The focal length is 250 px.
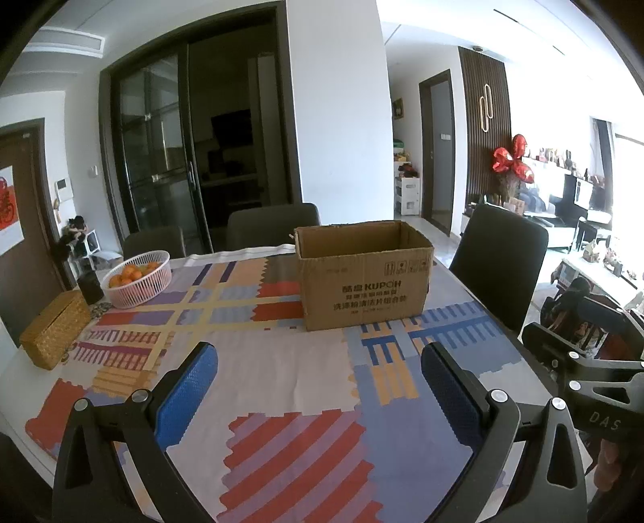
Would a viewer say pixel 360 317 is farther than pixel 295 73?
No

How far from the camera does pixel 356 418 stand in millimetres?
281

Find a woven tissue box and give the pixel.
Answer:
(54, 327)

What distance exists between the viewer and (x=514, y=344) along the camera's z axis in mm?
337

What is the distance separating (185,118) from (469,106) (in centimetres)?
255.6

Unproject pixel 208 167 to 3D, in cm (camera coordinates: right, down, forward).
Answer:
(-80.7, -77.8, 156.7)

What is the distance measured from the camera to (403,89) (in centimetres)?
302.1

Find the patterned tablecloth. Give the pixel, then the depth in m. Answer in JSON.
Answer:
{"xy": [281, 386], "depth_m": 0.337}

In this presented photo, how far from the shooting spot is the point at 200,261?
77.7 cm

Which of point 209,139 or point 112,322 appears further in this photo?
point 209,139

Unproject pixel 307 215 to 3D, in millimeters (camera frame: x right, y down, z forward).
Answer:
(-44, -223, 923)

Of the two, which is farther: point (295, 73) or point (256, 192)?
point (256, 192)

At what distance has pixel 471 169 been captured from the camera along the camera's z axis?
2.067 meters

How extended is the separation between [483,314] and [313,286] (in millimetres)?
357

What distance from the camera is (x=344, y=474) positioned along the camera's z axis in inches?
8.32

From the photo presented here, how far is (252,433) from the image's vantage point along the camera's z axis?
265mm

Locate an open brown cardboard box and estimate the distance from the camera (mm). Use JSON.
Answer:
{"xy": [365, 278], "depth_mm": 392}

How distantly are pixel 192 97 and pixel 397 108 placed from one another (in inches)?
142.38

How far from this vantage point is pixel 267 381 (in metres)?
0.347

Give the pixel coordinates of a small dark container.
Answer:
[91,286]

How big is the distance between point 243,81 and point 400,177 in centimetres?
276.0
